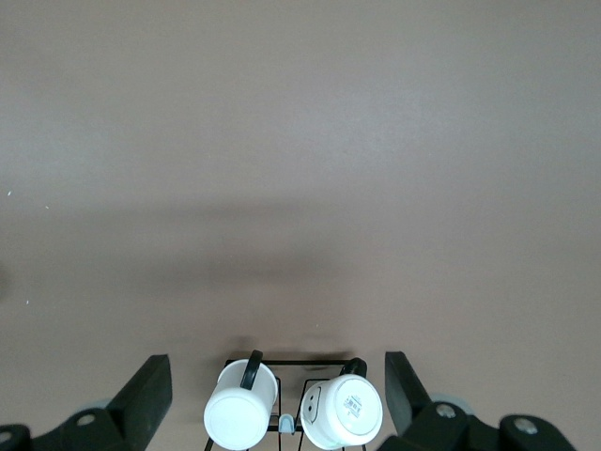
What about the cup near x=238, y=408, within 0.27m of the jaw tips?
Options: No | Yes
No
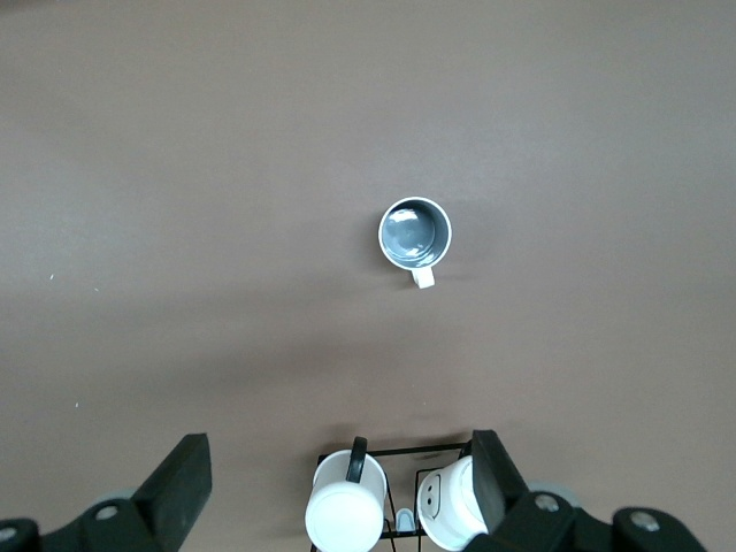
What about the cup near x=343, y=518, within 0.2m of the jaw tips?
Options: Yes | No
No
